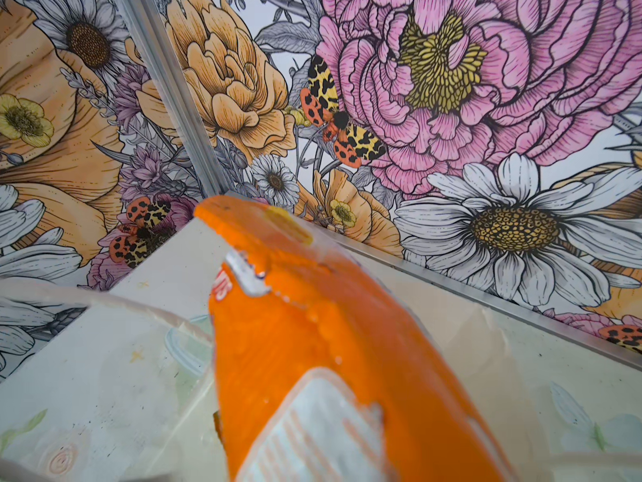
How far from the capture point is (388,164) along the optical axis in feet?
1.364

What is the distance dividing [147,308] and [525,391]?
0.608 metres

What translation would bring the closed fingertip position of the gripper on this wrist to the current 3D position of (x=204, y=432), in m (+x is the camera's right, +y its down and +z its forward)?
(-0.159, 0.183, 0.264)

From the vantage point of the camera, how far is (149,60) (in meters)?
0.517

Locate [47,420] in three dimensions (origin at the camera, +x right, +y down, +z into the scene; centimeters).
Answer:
(-38.1, 23.5, 38.7)

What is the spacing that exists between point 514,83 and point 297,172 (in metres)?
0.366

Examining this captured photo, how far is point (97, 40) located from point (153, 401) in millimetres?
520

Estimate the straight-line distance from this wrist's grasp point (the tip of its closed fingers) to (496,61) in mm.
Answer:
340

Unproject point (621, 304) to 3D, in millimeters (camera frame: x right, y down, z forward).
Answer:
(418, 82, 345)

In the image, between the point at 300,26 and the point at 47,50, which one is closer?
the point at 300,26

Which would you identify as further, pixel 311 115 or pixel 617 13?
pixel 311 115

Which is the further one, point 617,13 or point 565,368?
point 565,368

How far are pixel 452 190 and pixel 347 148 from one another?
173 millimetres

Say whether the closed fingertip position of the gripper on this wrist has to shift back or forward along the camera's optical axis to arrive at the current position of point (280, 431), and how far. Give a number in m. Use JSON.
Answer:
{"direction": "back", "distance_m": 0.017}

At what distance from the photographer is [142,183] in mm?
577

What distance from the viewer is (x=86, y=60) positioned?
1.487ft

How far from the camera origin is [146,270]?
547 mm

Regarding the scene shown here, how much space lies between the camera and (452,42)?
0.285m

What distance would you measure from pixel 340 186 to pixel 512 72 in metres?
0.290

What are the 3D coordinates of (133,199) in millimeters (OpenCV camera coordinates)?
(-375, -76, 571)

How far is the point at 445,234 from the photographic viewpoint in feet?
1.431

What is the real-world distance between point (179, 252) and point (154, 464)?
34.1 centimetres

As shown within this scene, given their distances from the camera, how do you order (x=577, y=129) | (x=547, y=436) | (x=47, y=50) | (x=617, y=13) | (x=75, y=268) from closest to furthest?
1. (x=617, y=13)
2. (x=577, y=129)
3. (x=547, y=436)
4. (x=47, y=50)
5. (x=75, y=268)

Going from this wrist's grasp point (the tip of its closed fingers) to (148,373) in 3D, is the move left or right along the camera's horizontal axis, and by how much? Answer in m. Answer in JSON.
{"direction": "left", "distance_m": 0.264}

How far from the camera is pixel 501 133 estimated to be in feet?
1.007

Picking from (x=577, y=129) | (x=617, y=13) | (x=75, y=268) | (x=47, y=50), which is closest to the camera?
(x=617, y=13)

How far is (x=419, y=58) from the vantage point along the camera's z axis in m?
0.311
